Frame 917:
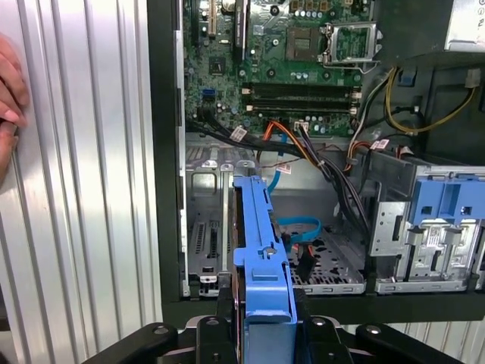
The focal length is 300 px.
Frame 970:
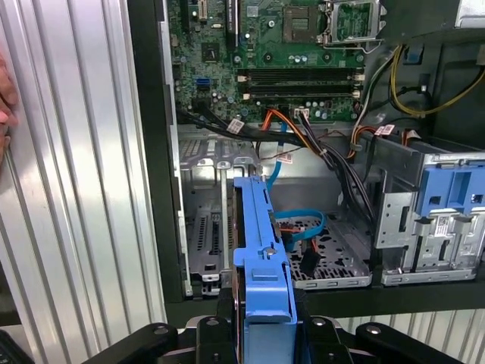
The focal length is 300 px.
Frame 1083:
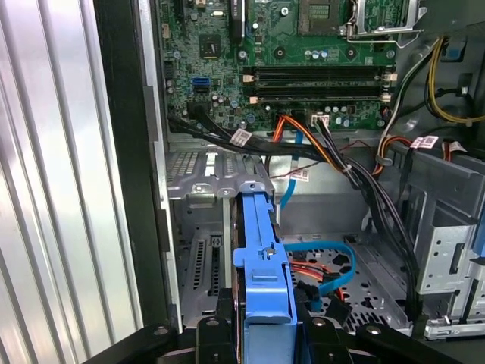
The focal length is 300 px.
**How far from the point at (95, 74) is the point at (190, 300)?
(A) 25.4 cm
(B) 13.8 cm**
A

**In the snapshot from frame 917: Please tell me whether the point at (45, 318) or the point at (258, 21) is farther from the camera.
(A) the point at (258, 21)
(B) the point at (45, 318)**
B

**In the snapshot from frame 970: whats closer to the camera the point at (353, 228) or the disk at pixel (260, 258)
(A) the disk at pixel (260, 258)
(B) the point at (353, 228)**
A

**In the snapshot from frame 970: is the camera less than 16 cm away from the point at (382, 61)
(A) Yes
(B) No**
B

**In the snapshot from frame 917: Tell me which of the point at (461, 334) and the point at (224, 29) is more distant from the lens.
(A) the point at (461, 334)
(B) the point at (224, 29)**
A

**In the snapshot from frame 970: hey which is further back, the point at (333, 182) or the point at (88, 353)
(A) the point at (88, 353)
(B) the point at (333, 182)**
A

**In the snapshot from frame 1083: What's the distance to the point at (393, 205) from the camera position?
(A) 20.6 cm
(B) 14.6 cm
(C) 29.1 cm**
C

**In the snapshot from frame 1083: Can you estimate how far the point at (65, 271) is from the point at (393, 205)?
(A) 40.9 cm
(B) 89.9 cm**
A

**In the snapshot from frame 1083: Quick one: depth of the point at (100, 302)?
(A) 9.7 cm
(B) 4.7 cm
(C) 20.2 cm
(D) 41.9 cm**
D

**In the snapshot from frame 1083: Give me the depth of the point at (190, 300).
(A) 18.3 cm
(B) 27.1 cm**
B

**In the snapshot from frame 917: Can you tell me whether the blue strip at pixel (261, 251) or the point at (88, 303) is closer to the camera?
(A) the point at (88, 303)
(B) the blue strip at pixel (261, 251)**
B

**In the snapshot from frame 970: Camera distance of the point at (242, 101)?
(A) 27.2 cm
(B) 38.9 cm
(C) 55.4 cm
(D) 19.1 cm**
B

